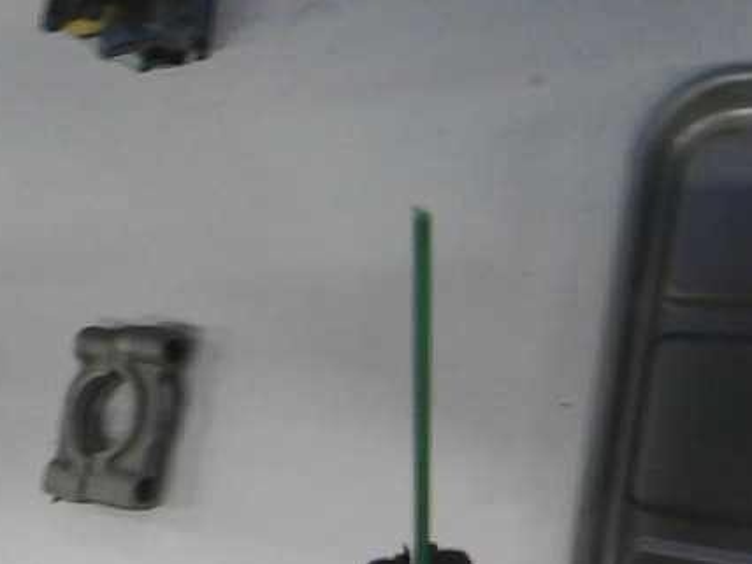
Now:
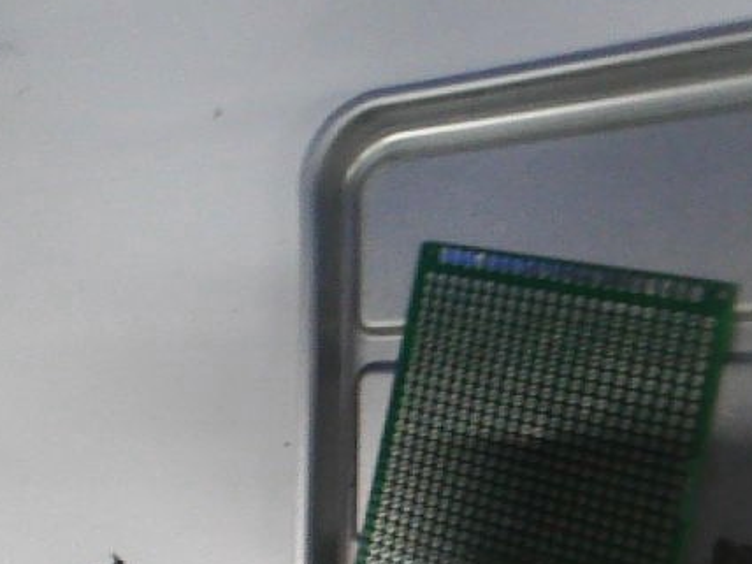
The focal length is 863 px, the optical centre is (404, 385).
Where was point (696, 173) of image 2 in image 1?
out of view
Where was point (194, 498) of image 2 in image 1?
[464, 446]
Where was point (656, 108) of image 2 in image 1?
out of view
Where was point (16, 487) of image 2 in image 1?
[284, 423]
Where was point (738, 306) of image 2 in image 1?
out of view
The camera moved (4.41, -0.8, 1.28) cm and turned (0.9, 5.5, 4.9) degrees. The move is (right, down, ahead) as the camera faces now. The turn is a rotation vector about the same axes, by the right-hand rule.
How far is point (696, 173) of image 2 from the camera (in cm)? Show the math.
In image 1: out of view, so can't triangulate
Estimated depth ≈ 15.5 cm
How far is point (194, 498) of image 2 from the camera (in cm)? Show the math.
In image 1: (464, 446)
Lens distortion: small
Without the rotation = (464, 446) rotated by (-0.9, -5.5, -4.9) degrees = (387, 458)
Shift in x = 387 − 194 = 193 px
Pixels from centre = 387 − 404 = -17 px
Depth = (focal length × move right − pixels from centre × move ahead) / shift = (863 × 4.41 − (-17) × 1.28) / 193 = (3805.83 − (-21.76)) / 193 = 3827.59 / 193 = 19.8 cm
